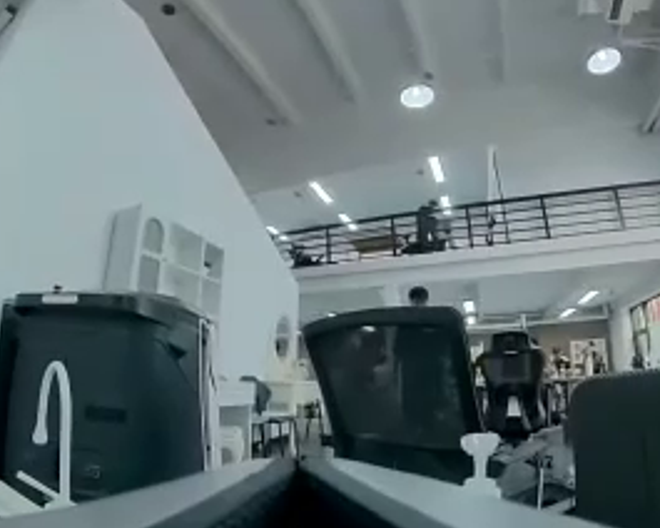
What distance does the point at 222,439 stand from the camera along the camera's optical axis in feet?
7.509

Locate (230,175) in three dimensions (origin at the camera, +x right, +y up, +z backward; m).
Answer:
(-1.017, 0.915, -3.721)

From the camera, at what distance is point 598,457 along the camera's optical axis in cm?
56.4

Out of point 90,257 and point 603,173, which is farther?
point 603,173

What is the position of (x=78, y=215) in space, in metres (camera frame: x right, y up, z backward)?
(-1.460, 0.291, -1.912)

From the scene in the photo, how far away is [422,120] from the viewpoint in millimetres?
6205

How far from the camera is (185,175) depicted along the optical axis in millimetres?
2973

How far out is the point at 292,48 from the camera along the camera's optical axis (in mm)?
5436

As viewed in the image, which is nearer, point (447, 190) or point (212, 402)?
point (212, 402)

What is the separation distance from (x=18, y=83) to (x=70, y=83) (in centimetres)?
24.4

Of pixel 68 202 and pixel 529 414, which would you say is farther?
pixel 529 414

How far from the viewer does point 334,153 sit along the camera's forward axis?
657.5cm

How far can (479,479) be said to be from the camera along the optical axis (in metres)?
0.291

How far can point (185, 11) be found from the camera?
15.125 ft

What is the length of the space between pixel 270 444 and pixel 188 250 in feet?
6.935

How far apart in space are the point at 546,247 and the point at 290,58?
4924 millimetres

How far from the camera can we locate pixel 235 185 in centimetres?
382.5

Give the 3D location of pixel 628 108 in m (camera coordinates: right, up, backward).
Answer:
(5.066, 2.621, -5.230)

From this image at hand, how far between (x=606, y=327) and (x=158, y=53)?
776.3 cm

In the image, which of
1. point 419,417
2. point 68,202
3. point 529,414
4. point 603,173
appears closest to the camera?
point 419,417

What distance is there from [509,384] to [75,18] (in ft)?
12.090

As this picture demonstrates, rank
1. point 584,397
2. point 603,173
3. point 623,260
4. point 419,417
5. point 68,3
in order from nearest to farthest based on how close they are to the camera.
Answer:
point 584,397 < point 419,417 < point 68,3 < point 623,260 < point 603,173

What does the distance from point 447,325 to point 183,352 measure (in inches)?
29.61
